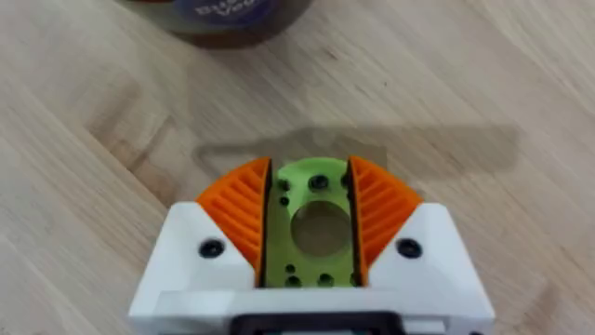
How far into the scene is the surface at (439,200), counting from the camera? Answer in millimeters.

213 millimeters.

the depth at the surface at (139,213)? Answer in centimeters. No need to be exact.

22 centimeters.

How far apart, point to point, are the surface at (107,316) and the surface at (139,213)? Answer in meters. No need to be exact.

0.07 meters.

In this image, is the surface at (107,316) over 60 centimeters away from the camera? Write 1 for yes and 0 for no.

0

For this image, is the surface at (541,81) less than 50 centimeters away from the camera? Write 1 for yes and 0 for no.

1

